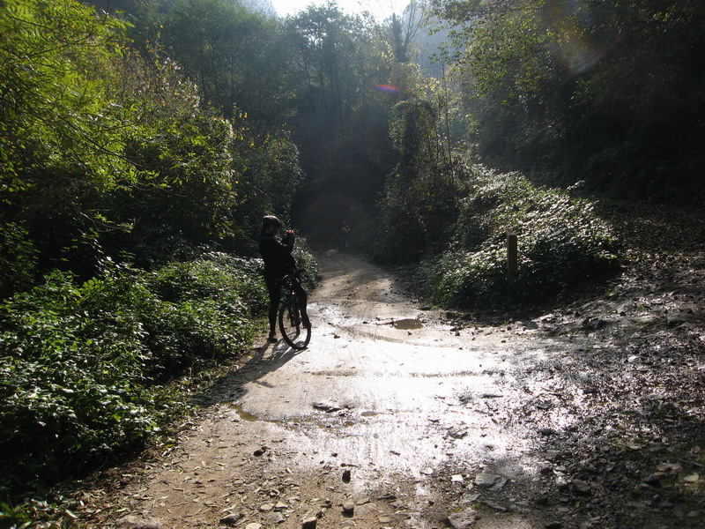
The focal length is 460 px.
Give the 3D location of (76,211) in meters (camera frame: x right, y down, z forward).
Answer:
(-4.61, -0.89, 7.74)

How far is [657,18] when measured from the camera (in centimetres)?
921

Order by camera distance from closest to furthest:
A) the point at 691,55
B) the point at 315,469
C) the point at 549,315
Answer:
the point at 315,469 → the point at 549,315 → the point at 691,55

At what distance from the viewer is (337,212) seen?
38000mm

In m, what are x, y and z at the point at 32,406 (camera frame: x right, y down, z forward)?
(-2.23, 0.99, 3.22)

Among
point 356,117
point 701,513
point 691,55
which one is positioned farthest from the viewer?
point 356,117

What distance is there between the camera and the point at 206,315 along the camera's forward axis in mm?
7336

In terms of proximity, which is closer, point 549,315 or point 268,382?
point 268,382

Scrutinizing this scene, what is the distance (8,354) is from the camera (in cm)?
386

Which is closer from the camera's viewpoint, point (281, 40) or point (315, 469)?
point (315, 469)

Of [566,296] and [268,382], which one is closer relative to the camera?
[268,382]

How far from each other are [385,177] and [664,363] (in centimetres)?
3133

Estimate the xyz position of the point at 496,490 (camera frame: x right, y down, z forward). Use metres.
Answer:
(0.93, 1.46, 2.99)

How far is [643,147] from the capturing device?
14969 millimetres

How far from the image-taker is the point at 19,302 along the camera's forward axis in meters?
5.07

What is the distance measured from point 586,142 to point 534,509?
61.2 feet

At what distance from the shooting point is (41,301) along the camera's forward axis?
17.6 feet

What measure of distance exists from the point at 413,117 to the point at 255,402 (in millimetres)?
20150

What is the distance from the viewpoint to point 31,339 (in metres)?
4.25

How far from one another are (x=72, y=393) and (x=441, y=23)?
13236 millimetres

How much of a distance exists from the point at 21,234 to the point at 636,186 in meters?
15.5

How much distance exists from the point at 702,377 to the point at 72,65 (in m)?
7.69

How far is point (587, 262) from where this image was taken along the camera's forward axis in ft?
28.4
